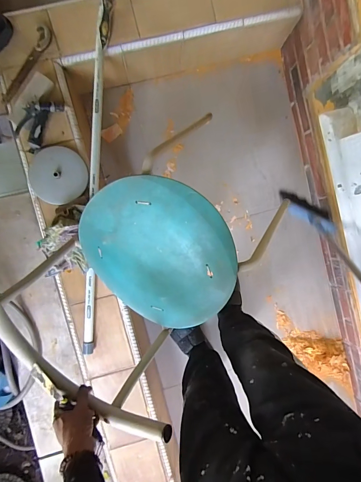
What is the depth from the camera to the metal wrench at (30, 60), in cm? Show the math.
Edges: (47, 26), (7, 104)
Physical size across the line of sight ≈ 26.1 cm
Size in pixels = √((47 - 7)² + (104 - 26)²) = 88 px
Focal length ≈ 300 px
Depth = focal length · physical size / size in pixels = 300 · 26.1 / 88 = 89.0 cm
